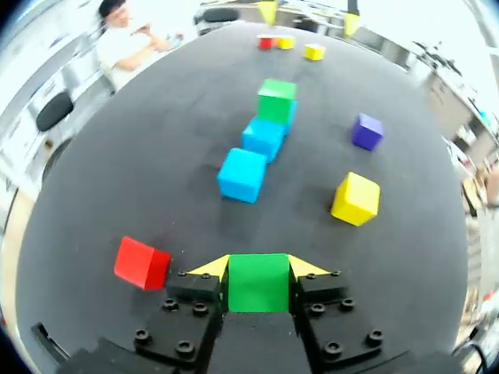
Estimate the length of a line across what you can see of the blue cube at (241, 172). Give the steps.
Physical span ≈ 4.0 cm
Edge pixels: (235, 198), (247, 151)
Span in pixels = √((247 - 235)² + (198 - 151)²) = 49 px
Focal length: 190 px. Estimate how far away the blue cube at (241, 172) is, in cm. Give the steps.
Depth = focal length · physical span / span in pixels = 190 · 4.0 / 49 = 15.5 cm
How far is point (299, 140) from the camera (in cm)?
20.3
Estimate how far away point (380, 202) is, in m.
0.168
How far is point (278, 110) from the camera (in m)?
0.158
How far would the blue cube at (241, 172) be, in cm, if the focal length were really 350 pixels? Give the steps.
Depth = focal length · physical span / span in pixels = 350 · 4.0 / 49 = 28.6 cm
